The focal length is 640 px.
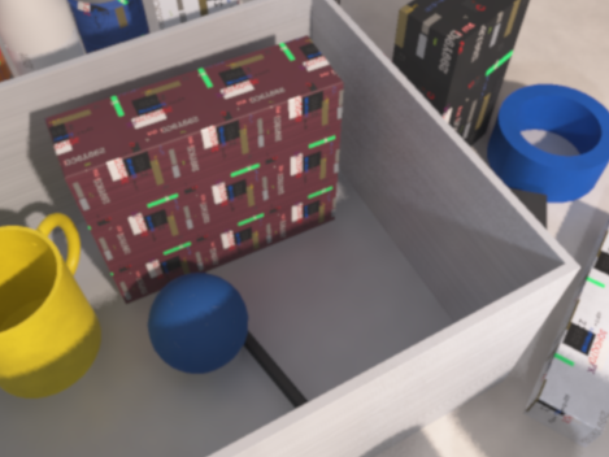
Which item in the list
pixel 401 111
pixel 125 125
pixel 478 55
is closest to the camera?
pixel 125 125

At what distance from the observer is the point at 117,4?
0.576 metres

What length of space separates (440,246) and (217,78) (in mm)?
205

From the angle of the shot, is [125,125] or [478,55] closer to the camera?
[125,125]

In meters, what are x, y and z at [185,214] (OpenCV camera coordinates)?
(-0.088, -0.010, 0.469)

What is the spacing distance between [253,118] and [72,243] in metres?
0.192

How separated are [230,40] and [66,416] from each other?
0.308 meters

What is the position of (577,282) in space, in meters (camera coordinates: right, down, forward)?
(0.230, 0.045, 0.540)

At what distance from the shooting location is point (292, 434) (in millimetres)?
316

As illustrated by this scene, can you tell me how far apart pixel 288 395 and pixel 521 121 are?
351mm

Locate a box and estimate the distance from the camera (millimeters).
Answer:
(462,43), 460 millimeters

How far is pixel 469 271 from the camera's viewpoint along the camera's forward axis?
457 mm

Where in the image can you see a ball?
[198, 323]

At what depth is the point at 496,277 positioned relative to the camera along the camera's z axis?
426 mm

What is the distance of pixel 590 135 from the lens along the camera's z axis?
597 millimetres

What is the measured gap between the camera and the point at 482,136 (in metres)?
0.633

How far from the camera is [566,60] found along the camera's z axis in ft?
2.285

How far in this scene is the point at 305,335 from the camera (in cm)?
51.0

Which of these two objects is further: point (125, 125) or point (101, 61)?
point (101, 61)
